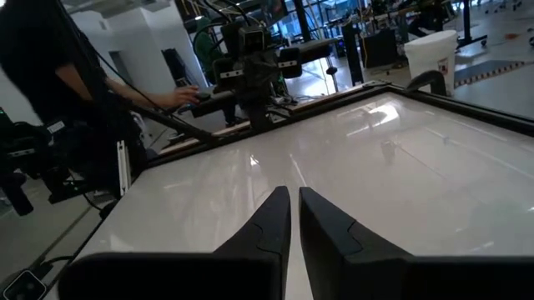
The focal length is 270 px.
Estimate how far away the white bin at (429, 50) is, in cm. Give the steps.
True size ≈ 42.9 cm
Edges: (408, 59), (453, 63)
Apparent size = √((453 - 408)² + (63 - 59)²) = 45 px
Depth = focal length × true size / apparent size = 270 × 42.9 / 45 = 257.4 cm
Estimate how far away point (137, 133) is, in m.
0.749
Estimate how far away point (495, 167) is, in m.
0.338
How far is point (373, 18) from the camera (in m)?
4.587
